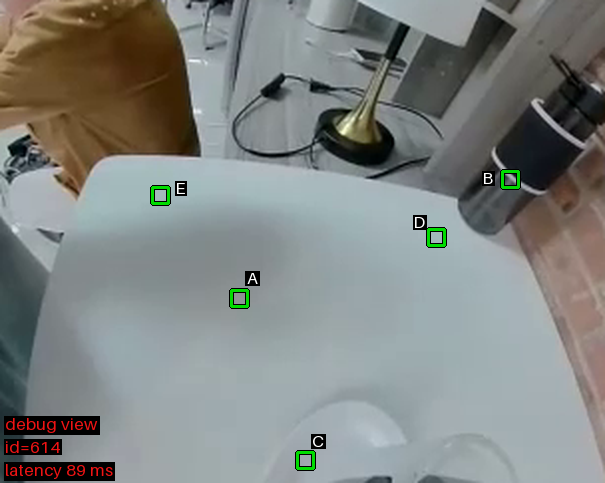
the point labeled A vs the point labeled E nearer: The point labeled A.
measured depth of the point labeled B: 33.2 cm.
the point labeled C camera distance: 18.7 cm.
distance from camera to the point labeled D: 37.7 cm.
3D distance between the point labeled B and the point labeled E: 40.7 cm.
